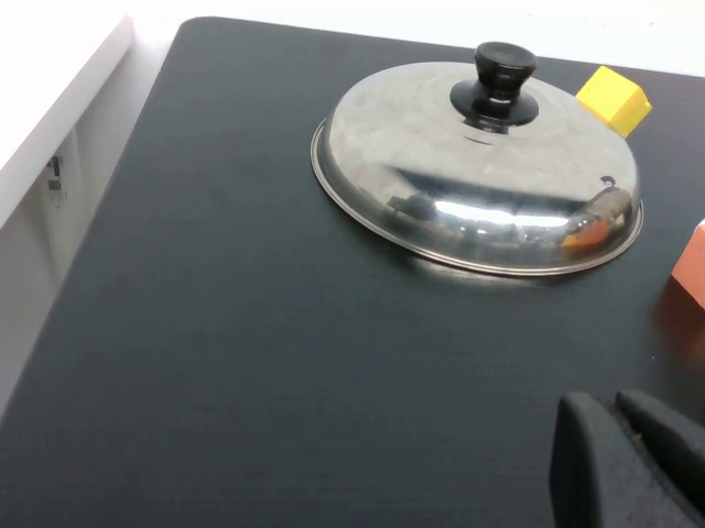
camera to the surface at (80, 21) distance pls
A: 2.029m
B: 0.867m
C: 0.566m
D: 1.326m
C
For the log: distance between the surface at (378, 204) and the surface at (236, 53)?
A: 0.031m
B: 0.062m
C: 0.240m
D: 0.122m
C
Give the depth of the surface at (378, 204) relative to the camera.
A: 0.382m
B: 0.263m
A
Which is closer: the surface at (686, 72), the surface at (236, 53)?
A: the surface at (686, 72)
B: the surface at (236, 53)
B
If you stretched a string from the surface at (80, 21) straight to the surface at (246, 121), how long would it be?
A: 0.215m
B: 0.380m
A
the camera and the surface at (524, 164) less than 0.2m apart?
A: Yes
B: No
B
Compute the depth of the surface at (246, 121) in camera coordinates.
A: 0.271m
B: 0.159m
C: 0.462m
D: 0.093m
C
How far from the surface at (524, 164) is the surface at (686, 72)?
A: 0.282m
B: 0.413m
B
